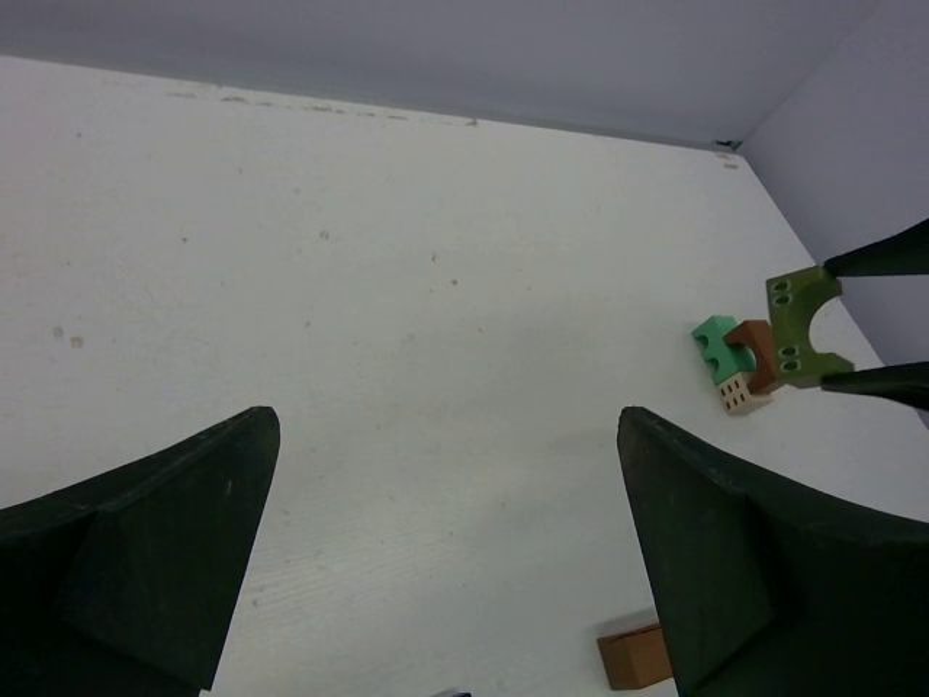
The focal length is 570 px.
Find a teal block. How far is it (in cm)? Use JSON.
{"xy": [727, 362], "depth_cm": 52.2}
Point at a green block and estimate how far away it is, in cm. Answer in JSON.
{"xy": [799, 294], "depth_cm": 34.0}
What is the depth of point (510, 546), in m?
0.371
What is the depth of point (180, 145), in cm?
42.7
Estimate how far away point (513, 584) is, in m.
0.360
